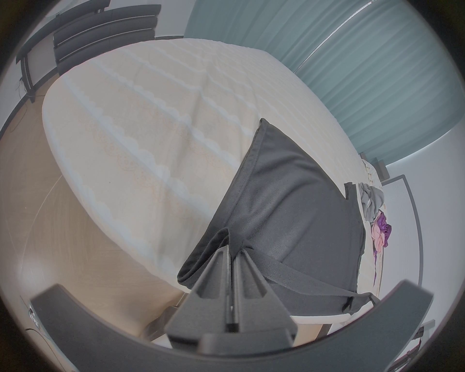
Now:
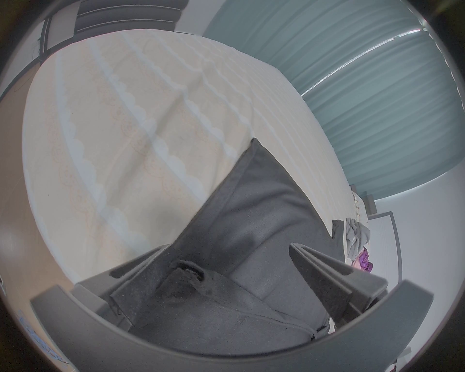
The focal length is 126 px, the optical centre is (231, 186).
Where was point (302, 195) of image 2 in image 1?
[311, 160]
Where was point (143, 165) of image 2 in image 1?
[189, 147]
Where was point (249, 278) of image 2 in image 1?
[281, 224]
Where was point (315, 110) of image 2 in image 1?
[312, 84]
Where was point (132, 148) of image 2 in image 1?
[178, 137]
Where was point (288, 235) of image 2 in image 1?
[305, 192]
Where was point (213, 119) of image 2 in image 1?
[227, 108]
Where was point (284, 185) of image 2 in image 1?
[294, 152]
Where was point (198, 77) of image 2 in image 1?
[205, 77]
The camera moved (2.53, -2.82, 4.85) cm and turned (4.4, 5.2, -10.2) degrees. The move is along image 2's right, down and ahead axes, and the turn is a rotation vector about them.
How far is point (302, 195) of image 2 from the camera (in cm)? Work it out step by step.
In image 1: (311, 160)
Lens distortion: too large to triangulate
Depth: about 25.0 cm
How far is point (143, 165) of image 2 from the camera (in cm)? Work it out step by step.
In image 1: (189, 147)
Lens distortion: too large to triangulate
Depth: about 10.6 cm
